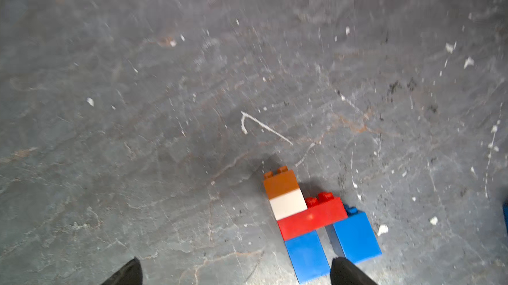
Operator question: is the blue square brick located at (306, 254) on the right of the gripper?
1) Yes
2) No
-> 1
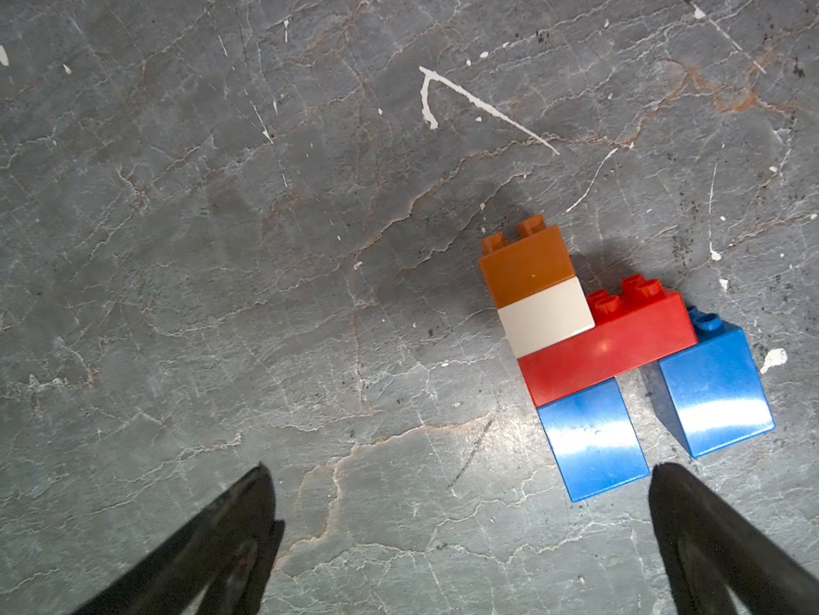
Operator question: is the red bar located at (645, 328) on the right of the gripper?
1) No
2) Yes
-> 2
